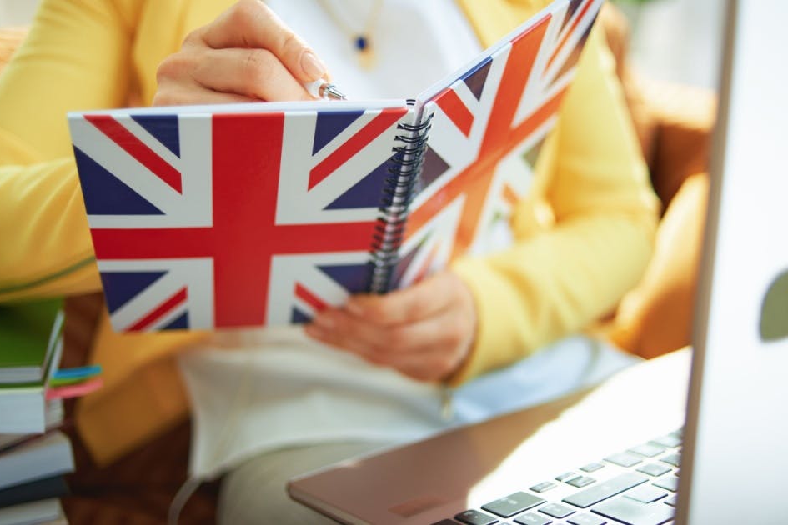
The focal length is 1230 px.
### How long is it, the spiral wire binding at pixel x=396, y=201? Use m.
Measured end to end, the spiral wire binding at pixel x=396, y=201 is approximately 0.135 m.

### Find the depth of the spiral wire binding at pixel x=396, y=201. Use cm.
Along the camera's viewing axis, the spiral wire binding at pixel x=396, y=201 is 85.9 cm out.

